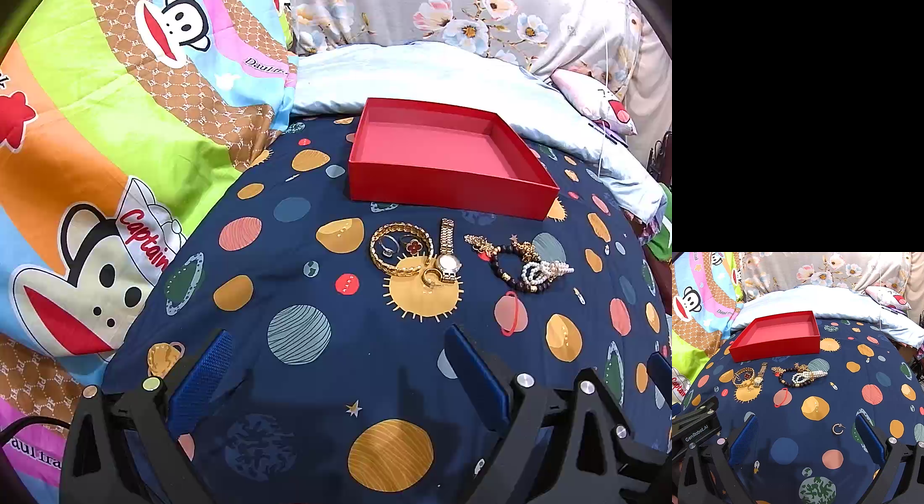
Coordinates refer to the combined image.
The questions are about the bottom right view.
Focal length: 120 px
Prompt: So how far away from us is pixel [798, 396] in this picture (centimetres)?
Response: 22.0 cm

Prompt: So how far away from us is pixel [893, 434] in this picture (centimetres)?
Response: 13.8 cm

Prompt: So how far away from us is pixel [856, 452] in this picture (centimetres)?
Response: 13.7 cm

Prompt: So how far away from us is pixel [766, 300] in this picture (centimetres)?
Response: 80.1 cm

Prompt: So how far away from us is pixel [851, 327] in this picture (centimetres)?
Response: 41.1 cm

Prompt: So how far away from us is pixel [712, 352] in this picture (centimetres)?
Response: 41.1 cm

